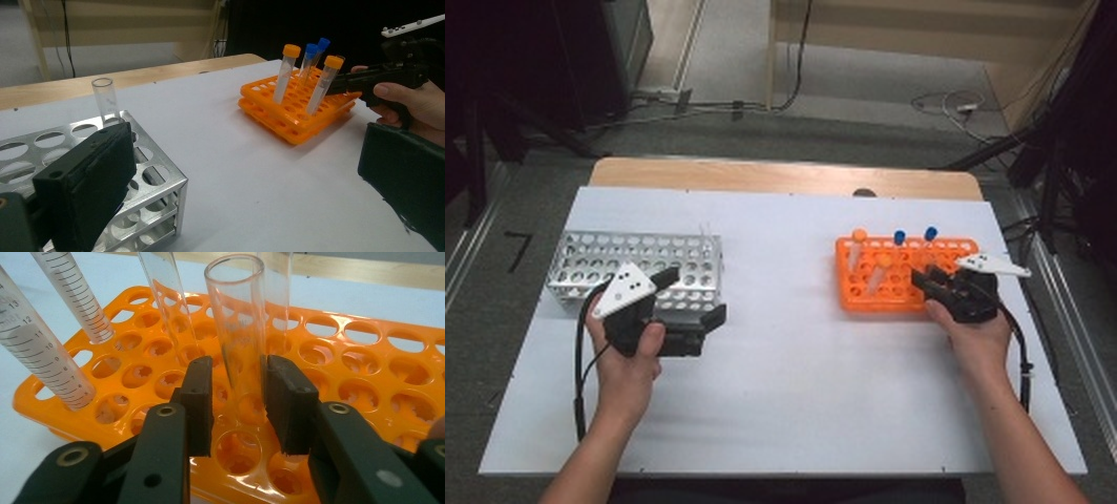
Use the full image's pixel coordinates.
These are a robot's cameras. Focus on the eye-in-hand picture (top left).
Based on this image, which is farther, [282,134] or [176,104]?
[176,104]

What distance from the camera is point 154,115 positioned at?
0.339 metres

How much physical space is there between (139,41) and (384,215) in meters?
1.663

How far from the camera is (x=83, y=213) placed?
6.0 centimetres

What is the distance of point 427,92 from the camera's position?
0.313 m

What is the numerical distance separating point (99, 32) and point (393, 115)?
154.0 cm

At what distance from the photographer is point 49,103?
31.6cm

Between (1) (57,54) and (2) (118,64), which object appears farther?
(2) (118,64)

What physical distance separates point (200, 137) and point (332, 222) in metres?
0.190

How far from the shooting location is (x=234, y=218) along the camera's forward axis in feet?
0.746

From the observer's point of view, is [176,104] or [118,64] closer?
[176,104]

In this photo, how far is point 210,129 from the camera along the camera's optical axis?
1.109 ft

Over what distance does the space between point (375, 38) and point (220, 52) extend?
124.6 centimetres

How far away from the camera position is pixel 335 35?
1078 millimetres

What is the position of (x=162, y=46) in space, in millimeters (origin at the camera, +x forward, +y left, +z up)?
(2467, 653, 861)

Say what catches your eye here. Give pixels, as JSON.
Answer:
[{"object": "metal rack", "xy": [158, 184]}]

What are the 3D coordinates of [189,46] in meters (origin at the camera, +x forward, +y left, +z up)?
(2.098, 0.303, 0.731)

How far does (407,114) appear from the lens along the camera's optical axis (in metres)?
0.344
